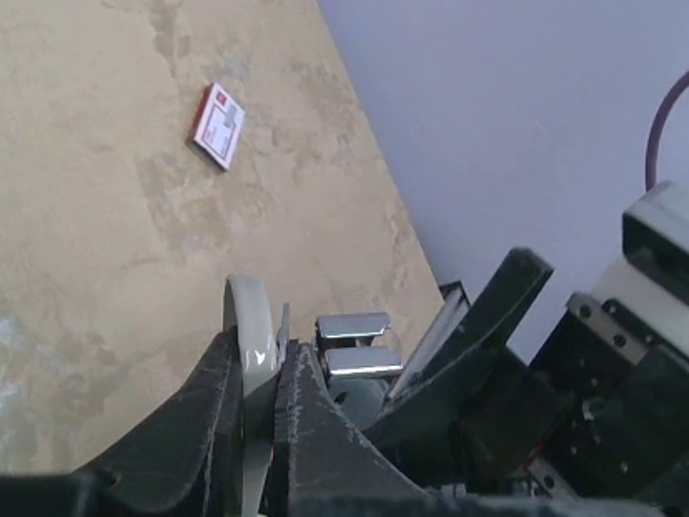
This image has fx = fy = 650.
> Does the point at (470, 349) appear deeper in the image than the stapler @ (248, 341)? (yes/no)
yes
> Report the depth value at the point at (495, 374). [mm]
322
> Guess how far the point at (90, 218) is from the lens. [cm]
39.7
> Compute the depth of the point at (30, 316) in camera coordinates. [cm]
34.6
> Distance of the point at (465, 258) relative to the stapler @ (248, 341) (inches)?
28.8
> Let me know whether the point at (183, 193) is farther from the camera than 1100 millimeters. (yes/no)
no
